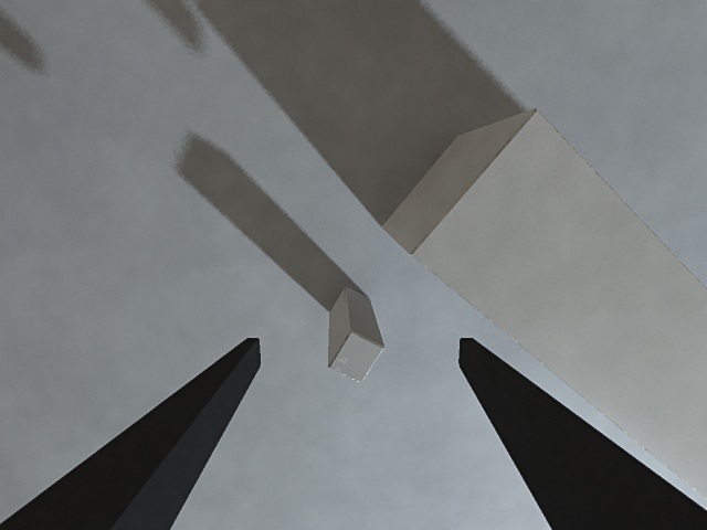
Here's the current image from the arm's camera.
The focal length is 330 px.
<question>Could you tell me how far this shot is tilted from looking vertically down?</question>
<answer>15°</answer>
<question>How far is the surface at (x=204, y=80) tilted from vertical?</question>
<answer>90°</answer>
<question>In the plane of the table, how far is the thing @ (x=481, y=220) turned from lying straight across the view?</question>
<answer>39°</answer>
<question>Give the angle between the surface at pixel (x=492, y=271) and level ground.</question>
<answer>0°</answer>
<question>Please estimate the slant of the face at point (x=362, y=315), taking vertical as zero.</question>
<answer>0°</answer>
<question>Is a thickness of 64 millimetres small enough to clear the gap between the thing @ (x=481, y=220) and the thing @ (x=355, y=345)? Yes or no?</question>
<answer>no</answer>
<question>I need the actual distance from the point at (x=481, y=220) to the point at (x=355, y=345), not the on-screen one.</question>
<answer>77 millimetres</answer>
